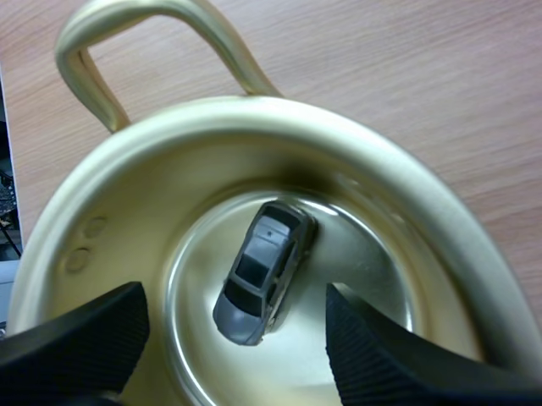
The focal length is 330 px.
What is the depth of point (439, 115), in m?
0.139
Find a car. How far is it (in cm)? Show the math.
Location: (281, 233)
Edge pixels: (229, 339), (295, 206)
Span in pixels = sqrt((295 - 229)^2 + (339 - 206)^2) = 148 px
Actual span: about 6.0 cm
Distance = focal length * actual span / span in pixels = 330 * 6.0 / 148 = 13.4 cm
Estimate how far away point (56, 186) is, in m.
0.215
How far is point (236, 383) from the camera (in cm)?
16.4
